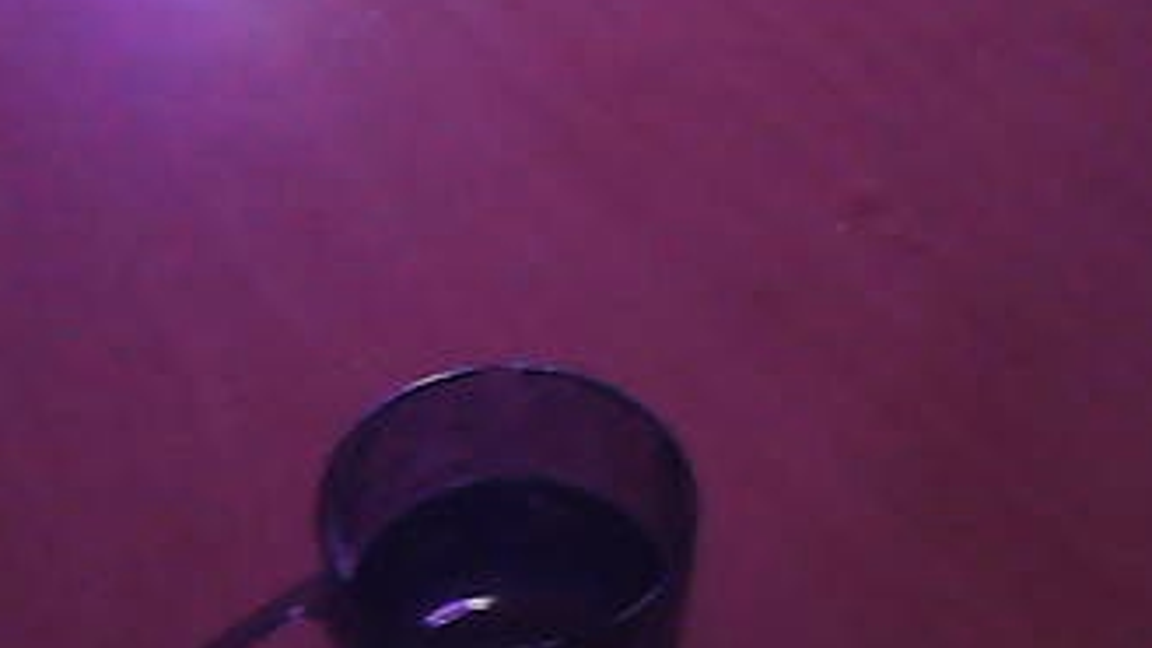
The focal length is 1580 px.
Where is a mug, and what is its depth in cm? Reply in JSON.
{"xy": [505, 513], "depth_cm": 34.7}
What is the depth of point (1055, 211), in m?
0.540
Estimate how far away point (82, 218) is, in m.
0.493
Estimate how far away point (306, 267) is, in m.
0.489
